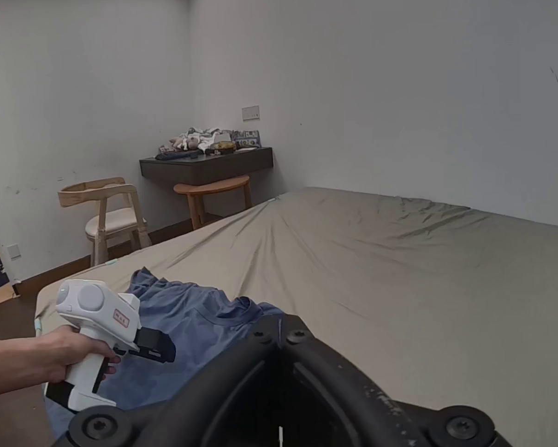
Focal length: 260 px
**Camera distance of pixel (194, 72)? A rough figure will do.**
About 7 ft

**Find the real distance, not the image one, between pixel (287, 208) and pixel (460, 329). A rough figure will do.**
About 3 ft

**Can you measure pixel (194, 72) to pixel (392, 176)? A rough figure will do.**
About 6 ft

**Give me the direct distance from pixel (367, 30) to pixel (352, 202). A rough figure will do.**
About 3 ft

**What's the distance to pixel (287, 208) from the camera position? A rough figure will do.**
About 4 ft

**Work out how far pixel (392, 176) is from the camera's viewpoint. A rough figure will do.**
About 4 ft

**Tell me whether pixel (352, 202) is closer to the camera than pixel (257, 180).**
Yes

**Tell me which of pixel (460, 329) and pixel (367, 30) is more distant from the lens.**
Pixel (367, 30)

